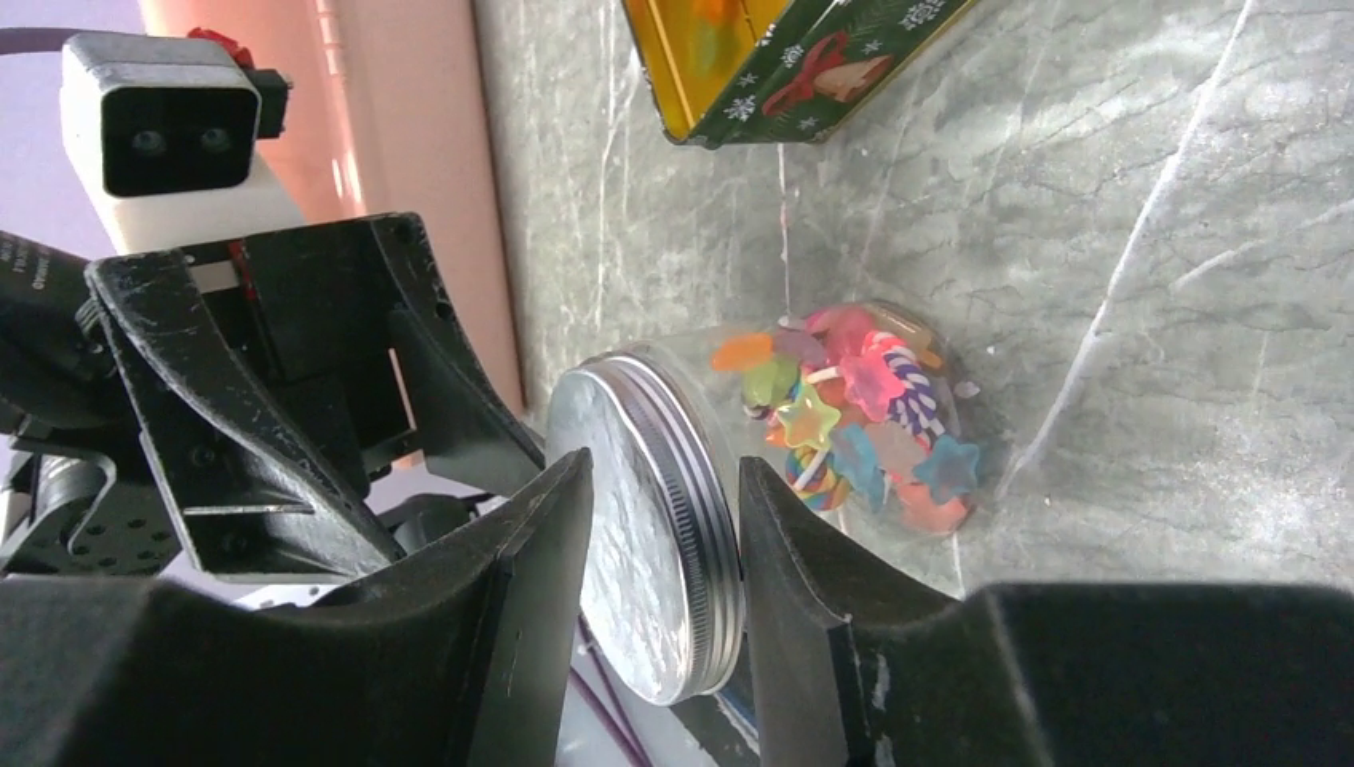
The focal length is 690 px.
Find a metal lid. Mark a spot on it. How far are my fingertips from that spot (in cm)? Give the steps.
Where the fingertips would meet: at (662, 467), depth ≈ 14.9 cm
Metal lid: at (660, 576), depth ≈ 14.6 cm
Ahead = object depth - fingertip depth = 14.6 - 14.9 = -0.3 cm
Right of the fingertips ≈ 0.0 cm
Down from the fingertips ≈ 2.3 cm
Straight-line distance = √(ahead² + right² + down²) = √((-0.3)² + 0.0² + 2.3²) = 2.3 cm
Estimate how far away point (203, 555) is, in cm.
20.4
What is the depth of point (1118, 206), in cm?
15.8
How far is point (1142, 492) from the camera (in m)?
0.166
